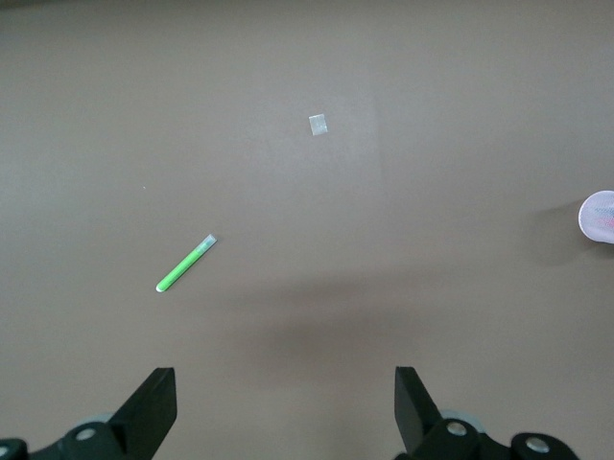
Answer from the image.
1. What distance is the small pale scrap located at 318,126 from the camera at?
~588 millimetres
2. What's the distance to the spot at 41,334 from the camera position?
~654 millimetres
3. Check: the spot at 433,254 nearer than 1000 millimetres to camera? Yes or no?
yes
4. What's the camera's distance to the spot at 449,162?
~584 millimetres
5. The spot at 41,334 and the small pale scrap located at 318,126: distance?
~607 millimetres
6. Tell me how far into the scene the spot at 237,177 sits, measured from the camera.
~604 millimetres
